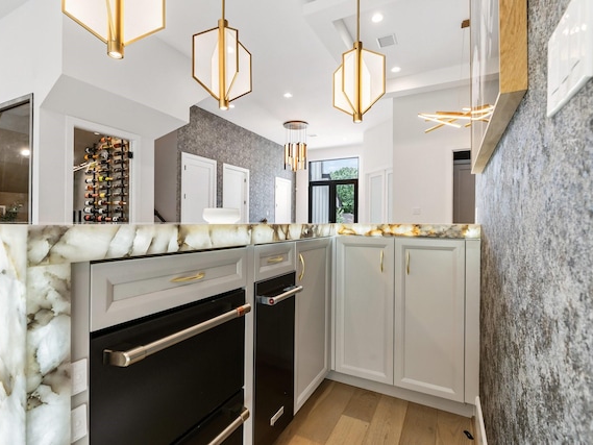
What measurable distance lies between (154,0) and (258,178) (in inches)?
220

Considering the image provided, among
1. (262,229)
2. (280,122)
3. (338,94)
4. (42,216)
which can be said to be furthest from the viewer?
(280,122)

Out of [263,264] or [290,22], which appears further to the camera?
[290,22]

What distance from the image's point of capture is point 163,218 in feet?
16.2

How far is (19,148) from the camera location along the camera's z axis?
2.93 meters

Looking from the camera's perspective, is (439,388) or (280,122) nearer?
(439,388)

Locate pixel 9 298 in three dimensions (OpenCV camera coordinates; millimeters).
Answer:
(-517, 137, 551)

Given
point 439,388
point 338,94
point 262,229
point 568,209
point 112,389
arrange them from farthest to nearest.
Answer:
1. point 338,94
2. point 439,388
3. point 262,229
4. point 112,389
5. point 568,209

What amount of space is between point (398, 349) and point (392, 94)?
153 inches

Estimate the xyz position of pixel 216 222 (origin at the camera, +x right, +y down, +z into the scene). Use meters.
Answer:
(-0.32, 0.00, 1.26)

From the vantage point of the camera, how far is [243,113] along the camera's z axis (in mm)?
5545

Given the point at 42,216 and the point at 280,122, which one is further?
the point at 280,122

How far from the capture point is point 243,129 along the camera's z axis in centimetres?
641

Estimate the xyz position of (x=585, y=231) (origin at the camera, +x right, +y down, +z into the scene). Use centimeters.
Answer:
(32, 1, 37)

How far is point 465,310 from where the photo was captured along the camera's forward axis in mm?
1673

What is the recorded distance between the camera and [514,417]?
2.37 ft

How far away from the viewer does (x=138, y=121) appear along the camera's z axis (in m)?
3.47

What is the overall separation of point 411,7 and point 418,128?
1964 millimetres

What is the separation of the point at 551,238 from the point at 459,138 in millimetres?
4474

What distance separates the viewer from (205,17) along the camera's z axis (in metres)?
3.04

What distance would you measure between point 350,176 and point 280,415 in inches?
301

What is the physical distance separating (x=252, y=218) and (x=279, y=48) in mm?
3792

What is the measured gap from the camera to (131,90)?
309 centimetres
